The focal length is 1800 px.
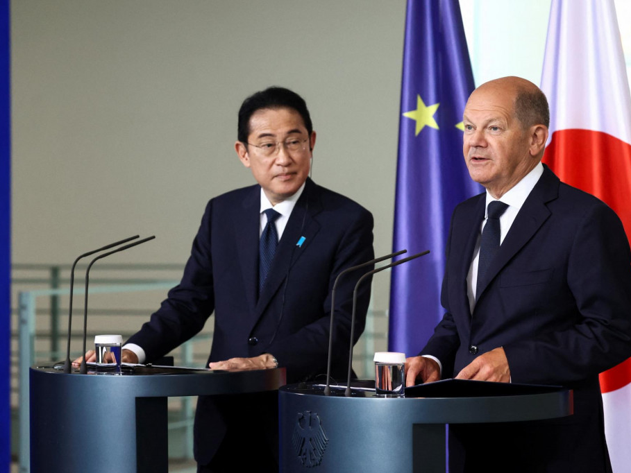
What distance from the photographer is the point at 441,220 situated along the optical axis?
6620 mm

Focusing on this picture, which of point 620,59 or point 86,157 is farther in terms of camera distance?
point 86,157

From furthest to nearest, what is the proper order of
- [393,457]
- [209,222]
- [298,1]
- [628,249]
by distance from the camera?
[298,1] > [209,222] > [628,249] > [393,457]

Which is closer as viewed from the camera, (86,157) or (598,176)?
(598,176)

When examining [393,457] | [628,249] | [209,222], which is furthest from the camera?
[209,222]

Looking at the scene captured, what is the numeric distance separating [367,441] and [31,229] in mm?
14104

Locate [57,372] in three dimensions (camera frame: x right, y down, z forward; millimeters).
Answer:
(-605, 319, 4212)

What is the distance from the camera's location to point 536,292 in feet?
12.8

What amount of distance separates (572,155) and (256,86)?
1063 centimetres

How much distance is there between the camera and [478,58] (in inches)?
275

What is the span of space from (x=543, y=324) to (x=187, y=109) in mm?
12984

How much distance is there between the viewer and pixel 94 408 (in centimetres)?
406

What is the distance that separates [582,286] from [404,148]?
3.02 metres

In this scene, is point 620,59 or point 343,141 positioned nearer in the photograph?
point 620,59

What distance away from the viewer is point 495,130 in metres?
4.19

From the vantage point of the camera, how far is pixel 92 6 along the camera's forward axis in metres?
16.7

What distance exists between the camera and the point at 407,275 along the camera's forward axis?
6580 millimetres

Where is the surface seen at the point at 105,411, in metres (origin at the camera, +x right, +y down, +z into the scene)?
(-0.47, 0.39, 4.04)

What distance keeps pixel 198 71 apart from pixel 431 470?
13623 millimetres

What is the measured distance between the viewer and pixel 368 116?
16.5 metres

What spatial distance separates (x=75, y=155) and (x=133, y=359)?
12291 mm

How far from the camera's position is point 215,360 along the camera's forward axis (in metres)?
5.00

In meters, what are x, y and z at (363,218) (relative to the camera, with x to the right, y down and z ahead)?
(0.13, -0.05, 5.06)
